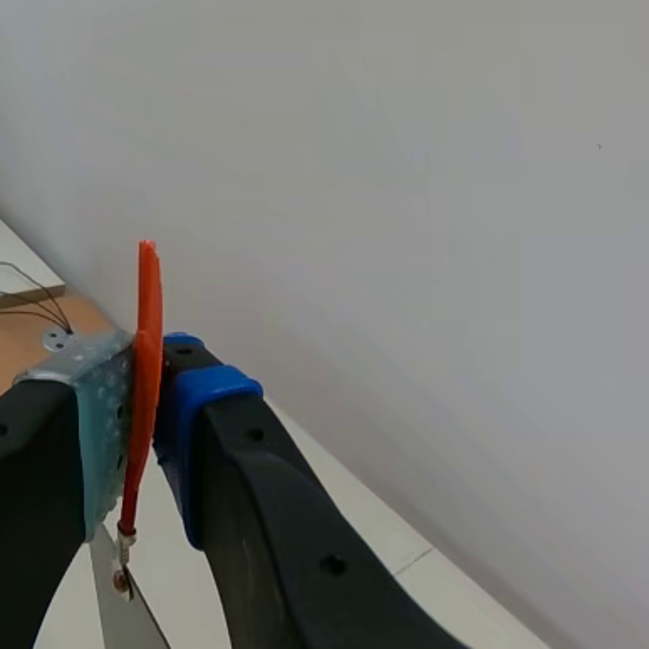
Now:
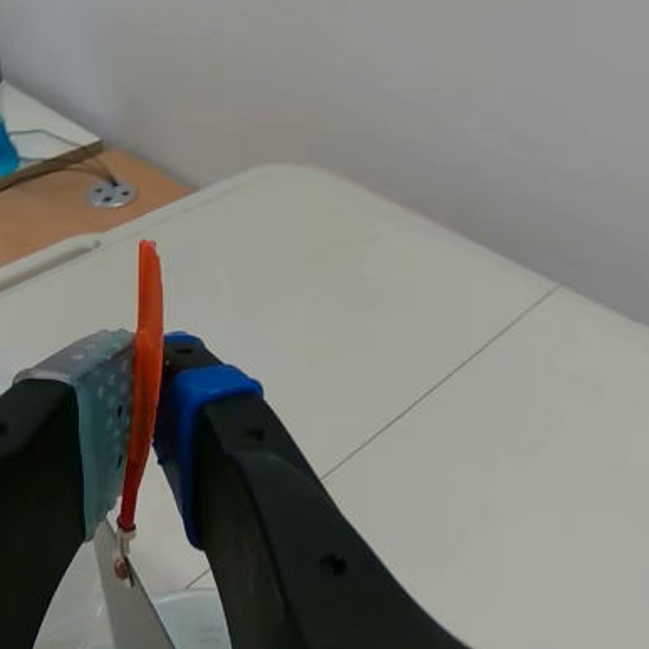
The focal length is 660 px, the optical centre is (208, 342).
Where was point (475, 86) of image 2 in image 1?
[395, 347]
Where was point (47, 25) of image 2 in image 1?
[39, 175]
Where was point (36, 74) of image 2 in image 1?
[17, 209]
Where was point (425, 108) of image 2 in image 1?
[352, 350]
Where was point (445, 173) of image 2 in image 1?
[361, 407]
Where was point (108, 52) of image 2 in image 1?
[89, 215]
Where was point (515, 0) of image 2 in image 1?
[434, 295]
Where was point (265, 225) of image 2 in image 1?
hidden
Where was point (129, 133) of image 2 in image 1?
[92, 286]
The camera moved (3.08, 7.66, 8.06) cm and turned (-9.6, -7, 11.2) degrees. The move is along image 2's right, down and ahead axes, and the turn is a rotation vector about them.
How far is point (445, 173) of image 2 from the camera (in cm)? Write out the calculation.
In image 1: (361, 407)
Lens distortion: small
Corrected for the turn = (361, 407) rotated by (9.6, 7, -11.2) degrees = (448, 257)
Parallax in y = 257 − 173 = 84 px
Pixels from centre = 257 − 342 = -85 px
Depth = (focal length × move down − pixels from centre × move ahead) ÷ parallax = (660 × 7.66 − (-85) × 8.06) ÷ 84 = (5055.6 − (-685.1)) ÷ 84 = 5740.7 ÷ 84 = 68.3 cm
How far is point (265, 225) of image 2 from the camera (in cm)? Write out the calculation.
In image 1: hidden, so can't triangulate
Depth by eye ≈ 54.2 cm
